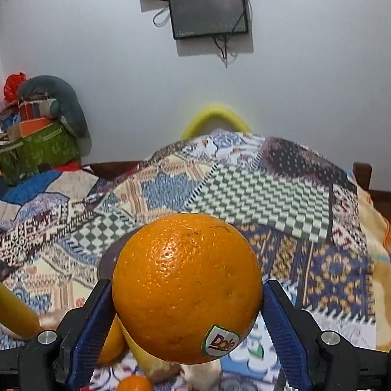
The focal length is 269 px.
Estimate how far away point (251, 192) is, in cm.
52.5
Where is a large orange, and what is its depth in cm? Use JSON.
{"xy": [187, 287], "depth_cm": 9.0}
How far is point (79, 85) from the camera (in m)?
1.510
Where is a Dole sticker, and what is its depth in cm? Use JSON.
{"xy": [219, 341], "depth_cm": 9.1}
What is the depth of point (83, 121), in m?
1.570
